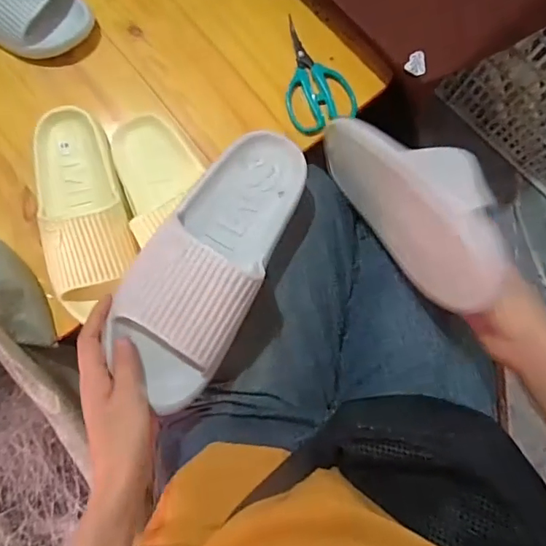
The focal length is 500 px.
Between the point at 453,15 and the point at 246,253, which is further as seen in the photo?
the point at 453,15

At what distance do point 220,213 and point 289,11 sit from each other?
1.093 feet

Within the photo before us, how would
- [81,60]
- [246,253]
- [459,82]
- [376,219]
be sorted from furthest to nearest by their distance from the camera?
[459,82]
[81,60]
[376,219]
[246,253]

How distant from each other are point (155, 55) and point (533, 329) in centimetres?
52.4

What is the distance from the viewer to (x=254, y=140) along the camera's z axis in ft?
1.672

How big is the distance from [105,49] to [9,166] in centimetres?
19.1

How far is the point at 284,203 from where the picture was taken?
1.624ft

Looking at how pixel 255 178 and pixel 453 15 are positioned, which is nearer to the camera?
pixel 255 178

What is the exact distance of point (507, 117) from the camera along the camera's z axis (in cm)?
109.9

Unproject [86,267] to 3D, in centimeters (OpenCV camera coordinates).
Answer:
(-20.4, -0.6, 53.5)

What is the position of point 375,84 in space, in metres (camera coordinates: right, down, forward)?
(0.129, -0.241, 0.632)

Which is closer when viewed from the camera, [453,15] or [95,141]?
[95,141]

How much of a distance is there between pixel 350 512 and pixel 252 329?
0.615 feet

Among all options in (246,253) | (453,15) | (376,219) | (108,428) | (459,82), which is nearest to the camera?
(108,428)

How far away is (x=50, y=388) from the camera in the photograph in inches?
22.40

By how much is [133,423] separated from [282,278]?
8.16 inches

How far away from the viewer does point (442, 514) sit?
380 millimetres

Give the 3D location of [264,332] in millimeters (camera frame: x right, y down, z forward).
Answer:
(-10, 57, 502)

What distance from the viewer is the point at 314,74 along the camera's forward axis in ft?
2.056

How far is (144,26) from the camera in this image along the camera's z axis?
62.1cm

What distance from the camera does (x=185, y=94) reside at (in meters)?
0.621

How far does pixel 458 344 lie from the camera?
0.519m

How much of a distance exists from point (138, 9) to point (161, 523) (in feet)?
1.934
